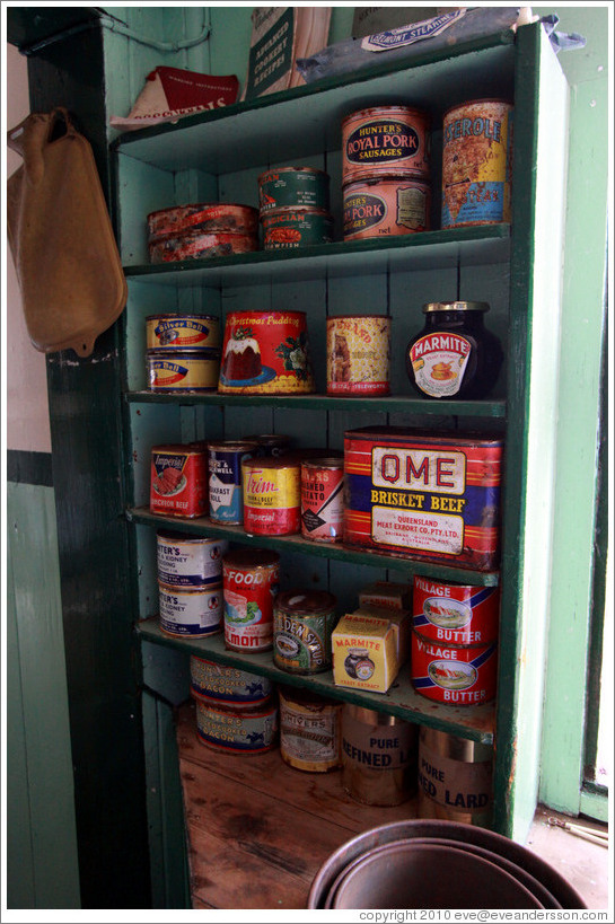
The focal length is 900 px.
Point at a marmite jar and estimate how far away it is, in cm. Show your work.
Position in the image: (454, 352)
Edges: (447, 397), (462, 301)
Span in pixels = √((462 − 447)² + (397 − 301)²) = 97 px
True span ≈ 11.4 cm
Distance = focal length × true span ÷ span in pixels = 900 × 11.4 ÷ 97 = 105.8 cm
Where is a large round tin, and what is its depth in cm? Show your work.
Position in the image: (476, 164)
Edges: (472, 223), (482, 99)
Span in pixels = √((482 − 472)² + (223 − 99)²) = 124 px
True span ≈ 14.2 cm
Distance = focal length × true span ÷ span in pixels = 900 × 14.2 ÷ 124 = 103.1 cm
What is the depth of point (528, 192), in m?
0.977
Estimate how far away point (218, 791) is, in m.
1.284
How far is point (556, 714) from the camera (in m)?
1.231
